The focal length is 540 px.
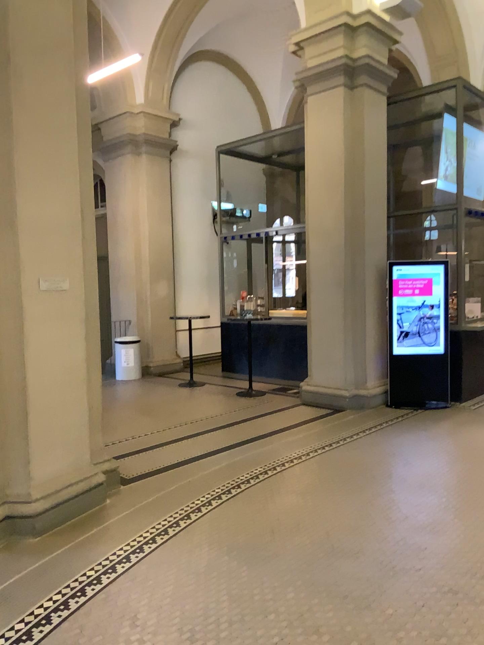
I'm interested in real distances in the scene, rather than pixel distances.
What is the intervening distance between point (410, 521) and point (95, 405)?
2286 mm

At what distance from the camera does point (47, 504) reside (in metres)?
3.43

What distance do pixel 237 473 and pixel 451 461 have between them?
183cm

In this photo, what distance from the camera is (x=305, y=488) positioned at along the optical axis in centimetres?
401

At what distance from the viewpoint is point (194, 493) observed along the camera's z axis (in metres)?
3.96

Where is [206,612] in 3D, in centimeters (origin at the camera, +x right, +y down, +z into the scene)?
(-16, 139, 250)

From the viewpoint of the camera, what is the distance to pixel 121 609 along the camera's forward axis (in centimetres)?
255

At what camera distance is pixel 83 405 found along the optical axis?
3.78m

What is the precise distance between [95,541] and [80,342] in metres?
1.30

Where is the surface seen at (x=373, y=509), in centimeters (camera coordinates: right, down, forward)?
(89, 131, 362)

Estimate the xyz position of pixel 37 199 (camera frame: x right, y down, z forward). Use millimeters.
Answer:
(-1317, -755, 3477)

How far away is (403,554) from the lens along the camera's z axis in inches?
119

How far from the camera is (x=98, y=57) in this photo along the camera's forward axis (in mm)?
4074

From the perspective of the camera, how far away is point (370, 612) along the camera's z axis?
250 cm

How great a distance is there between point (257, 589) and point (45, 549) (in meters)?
1.31

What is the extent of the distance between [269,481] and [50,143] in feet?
9.59

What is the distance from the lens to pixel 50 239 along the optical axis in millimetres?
3555

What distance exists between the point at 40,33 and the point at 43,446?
269cm
